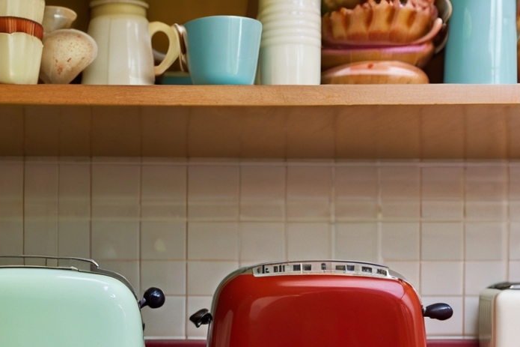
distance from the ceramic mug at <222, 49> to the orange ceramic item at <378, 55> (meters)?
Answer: 0.20 m
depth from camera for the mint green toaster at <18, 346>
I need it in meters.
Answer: 1.15 m
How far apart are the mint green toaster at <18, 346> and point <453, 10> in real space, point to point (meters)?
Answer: 0.66 m
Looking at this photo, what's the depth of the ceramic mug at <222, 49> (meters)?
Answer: 1.17 m
